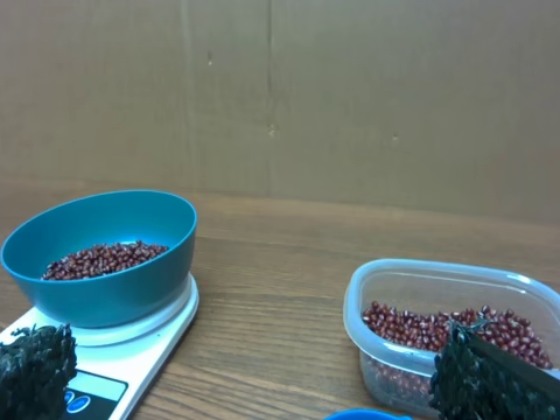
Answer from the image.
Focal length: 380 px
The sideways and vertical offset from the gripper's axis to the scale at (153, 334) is 9cm to the left and 16cm down.
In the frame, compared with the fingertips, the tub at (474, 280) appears higher.
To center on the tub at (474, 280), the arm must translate right.
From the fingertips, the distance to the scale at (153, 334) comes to 26cm.
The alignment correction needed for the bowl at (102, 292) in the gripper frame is 12cm to the left and 10cm down.
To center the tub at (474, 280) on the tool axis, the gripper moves 18cm to the right and 12cm down.
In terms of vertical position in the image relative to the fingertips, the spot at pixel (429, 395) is further down.
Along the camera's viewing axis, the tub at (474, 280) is 32cm out.
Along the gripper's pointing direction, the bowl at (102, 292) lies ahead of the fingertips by 15cm.
